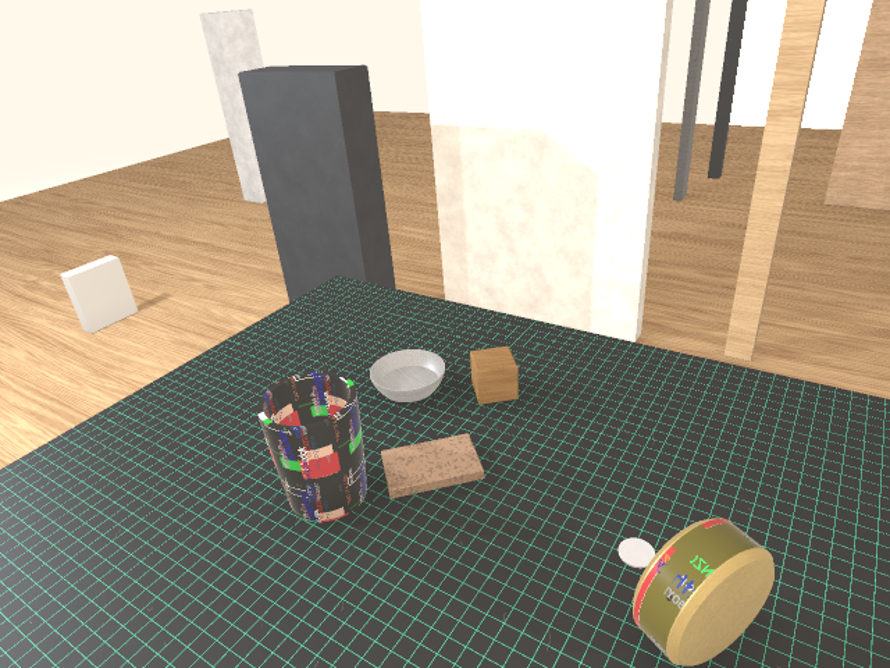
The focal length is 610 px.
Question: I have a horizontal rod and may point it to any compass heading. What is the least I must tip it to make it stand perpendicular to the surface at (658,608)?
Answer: 20 degrees

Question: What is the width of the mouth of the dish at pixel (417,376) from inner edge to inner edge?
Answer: 3.0 in

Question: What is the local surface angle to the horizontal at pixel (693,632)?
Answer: 90 degrees

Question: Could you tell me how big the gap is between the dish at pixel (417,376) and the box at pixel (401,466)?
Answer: 2.7 in

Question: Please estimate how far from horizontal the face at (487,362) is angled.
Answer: 1 degree

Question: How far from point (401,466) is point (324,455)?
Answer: 3.6 in

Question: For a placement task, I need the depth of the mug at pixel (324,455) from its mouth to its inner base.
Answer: 3.7 in

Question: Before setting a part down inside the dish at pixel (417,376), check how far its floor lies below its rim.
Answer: 0.7 in

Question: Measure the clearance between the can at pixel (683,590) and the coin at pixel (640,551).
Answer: 1.4 in

